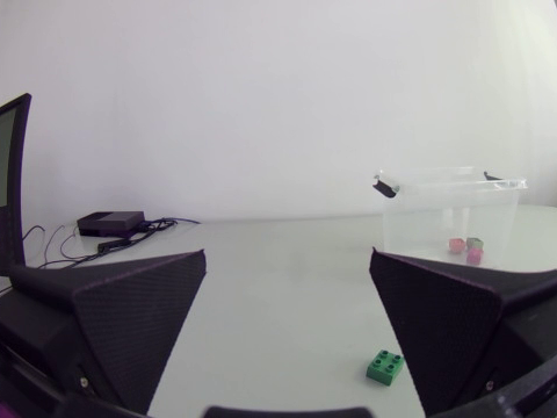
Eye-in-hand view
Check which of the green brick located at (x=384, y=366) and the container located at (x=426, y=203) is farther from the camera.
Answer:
the container
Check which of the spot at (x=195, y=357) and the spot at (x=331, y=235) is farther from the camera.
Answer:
the spot at (x=331, y=235)
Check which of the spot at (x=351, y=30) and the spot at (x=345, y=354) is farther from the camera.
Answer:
the spot at (x=351, y=30)
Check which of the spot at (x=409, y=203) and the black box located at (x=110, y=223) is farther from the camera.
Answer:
the black box located at (x=110, y=223)
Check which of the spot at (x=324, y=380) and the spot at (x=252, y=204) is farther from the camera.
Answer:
the spot at (x=252, y=204)
